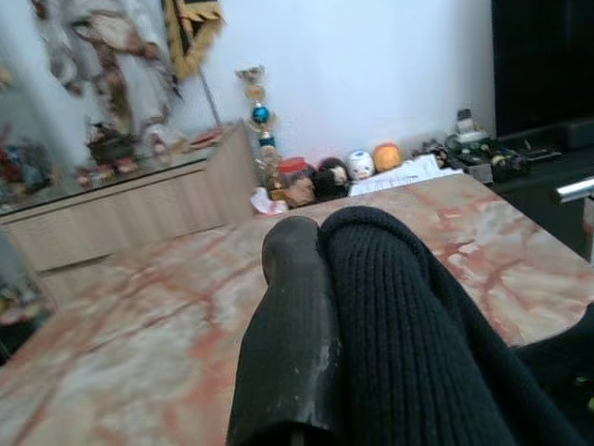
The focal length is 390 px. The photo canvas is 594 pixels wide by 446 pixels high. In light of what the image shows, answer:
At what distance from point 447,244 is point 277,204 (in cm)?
72.6

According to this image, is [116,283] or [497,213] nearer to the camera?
[497,213]

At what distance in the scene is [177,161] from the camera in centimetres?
93.0

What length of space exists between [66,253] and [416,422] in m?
1.09

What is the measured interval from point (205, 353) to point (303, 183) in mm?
873

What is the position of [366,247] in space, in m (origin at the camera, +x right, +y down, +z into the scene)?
(0.014, 0.005, 0.075)

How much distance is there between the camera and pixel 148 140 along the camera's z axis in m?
1.11

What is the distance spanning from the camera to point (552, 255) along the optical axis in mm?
492

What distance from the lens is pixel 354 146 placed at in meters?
1.43

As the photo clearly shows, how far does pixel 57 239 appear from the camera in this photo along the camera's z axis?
954 millimetres

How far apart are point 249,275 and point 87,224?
0.53 meters

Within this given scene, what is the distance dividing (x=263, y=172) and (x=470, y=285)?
98.7cm

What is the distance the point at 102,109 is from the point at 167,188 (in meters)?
0.42

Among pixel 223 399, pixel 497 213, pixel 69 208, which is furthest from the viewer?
pixel 69 208

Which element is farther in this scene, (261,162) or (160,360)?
(261,162)

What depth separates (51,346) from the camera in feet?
2.03

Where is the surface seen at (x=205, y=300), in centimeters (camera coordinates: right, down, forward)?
(-14.7, 12.3, 61.3)

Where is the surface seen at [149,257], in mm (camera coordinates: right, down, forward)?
(-328, 77, 851)

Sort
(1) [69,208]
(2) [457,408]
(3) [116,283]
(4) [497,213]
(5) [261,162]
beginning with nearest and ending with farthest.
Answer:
(2) [457,408], (4) [497,213], (3) [116,283], (1) [69,208], (5) [261,162]

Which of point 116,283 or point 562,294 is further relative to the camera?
point 116,283

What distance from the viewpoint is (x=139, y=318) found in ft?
2.03

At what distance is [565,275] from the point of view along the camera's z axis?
1.486 ft

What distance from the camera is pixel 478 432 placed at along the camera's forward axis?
2.37 inches
